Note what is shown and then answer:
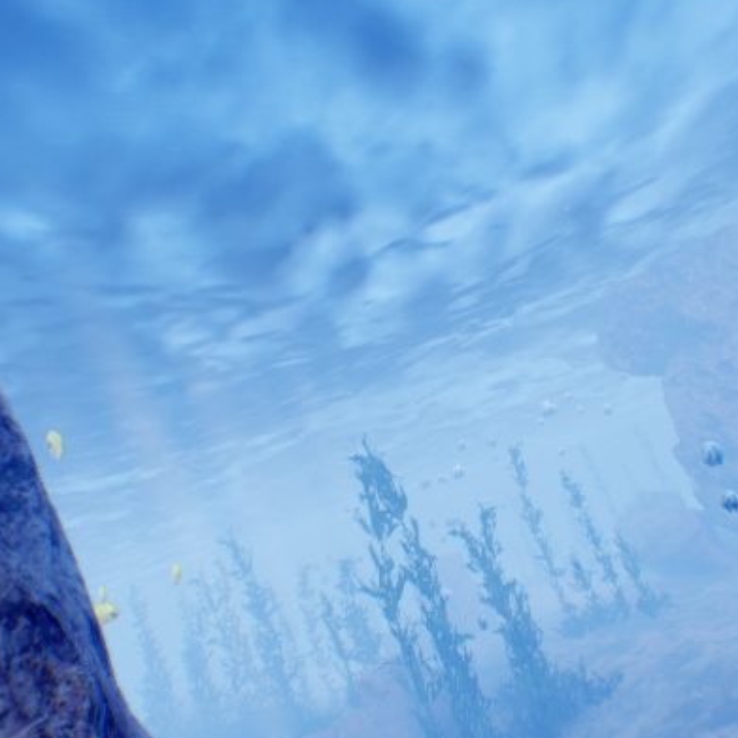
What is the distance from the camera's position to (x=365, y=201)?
1544 centimetres

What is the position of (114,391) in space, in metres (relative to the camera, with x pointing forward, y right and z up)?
(21.16, -8.13, -0.83)

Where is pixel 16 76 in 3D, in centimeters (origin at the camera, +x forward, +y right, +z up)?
(1021, -517, 434)

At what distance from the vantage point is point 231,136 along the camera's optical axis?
12.4 m

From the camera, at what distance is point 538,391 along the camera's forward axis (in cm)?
4171

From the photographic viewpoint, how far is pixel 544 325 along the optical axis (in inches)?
1127

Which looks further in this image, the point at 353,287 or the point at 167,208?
the point at 353,287

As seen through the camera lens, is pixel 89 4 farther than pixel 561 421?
No

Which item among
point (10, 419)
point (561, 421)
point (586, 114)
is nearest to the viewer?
point (10, 419)

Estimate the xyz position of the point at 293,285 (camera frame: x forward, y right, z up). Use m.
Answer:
(18.24, -2.05, 2.36)

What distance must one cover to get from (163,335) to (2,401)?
1411 centimetres

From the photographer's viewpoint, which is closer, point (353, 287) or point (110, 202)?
point (110, 202)

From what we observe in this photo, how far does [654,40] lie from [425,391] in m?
21.6

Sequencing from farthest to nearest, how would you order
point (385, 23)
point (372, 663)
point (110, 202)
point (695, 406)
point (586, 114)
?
point (695, 406) > point (372, 663) > point (586, 114) > point (110, 202) > point (385, 23)

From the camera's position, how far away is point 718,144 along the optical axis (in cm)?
1777

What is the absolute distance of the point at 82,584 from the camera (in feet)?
17.6

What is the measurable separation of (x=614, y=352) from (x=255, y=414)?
16.4 metres

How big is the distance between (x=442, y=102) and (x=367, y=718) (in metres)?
16.4

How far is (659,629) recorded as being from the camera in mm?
16220

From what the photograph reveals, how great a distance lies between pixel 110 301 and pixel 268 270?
3.94m

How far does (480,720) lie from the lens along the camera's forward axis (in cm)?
1356

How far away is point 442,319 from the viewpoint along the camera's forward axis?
947 inches

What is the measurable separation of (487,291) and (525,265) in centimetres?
184
